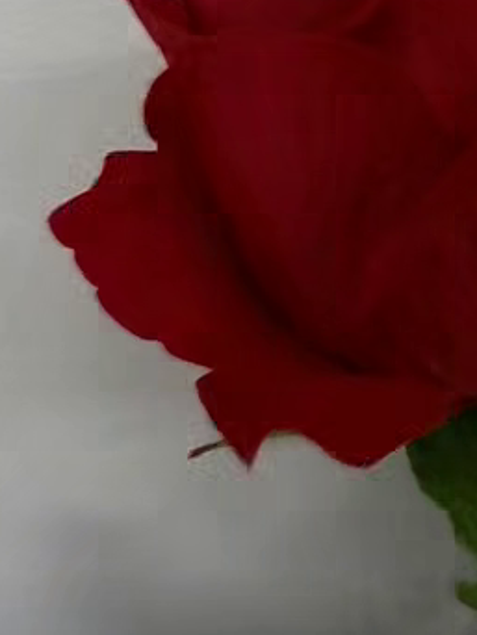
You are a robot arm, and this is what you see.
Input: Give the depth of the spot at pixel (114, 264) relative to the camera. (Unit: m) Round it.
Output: The spot at pixel (114, 264) sits 0.09 metres from the camera.
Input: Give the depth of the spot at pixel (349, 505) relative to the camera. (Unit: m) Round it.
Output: The spot at pixel (349, 505) sits 0.15 metres from the camera.
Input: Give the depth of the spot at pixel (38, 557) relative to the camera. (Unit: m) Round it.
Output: The spot at pixel (38, 557) sits 0.15 metres from the camera.
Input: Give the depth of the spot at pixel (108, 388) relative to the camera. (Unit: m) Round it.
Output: The spot at pixel (108, 388) sits 0.14 metres from the camera.
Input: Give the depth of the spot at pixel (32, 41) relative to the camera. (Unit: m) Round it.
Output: The spot at pixel (32, 41) sits 0.12 metres from the camera.
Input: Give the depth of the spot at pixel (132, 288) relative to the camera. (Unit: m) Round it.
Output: The spot at pixel (132, 288) sits 0.09 metres from the camera.
